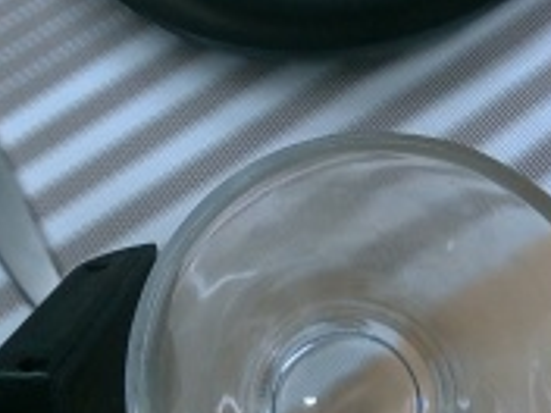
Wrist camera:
The spot at pixel (151, 29) — depth? [centimeters]
~27.0cm
What is the Euclidean distance between the spot at pixel (493, 79) and the spot at pixel (101, 70)? [centimeters]
~14.6cm
Please tell me the depth of the spot at pixel (527, 107) as seen from the camera. [centimeters]
~24.4cm
Distance of the spot at pixel (493, 79) from camera < 60cm?
Yes
I'm trying to figure out how much farther back the spot at pixel (148, 17) is than the spot at pixel (79, 317). Any idea? [centimeters]
~16.5cm
is the spot at pixel (101, 70) further away than 50cm from cam
No
What's the range from the camera to the spot at pixel (23, 20)? [centimeters]
~27.7cm
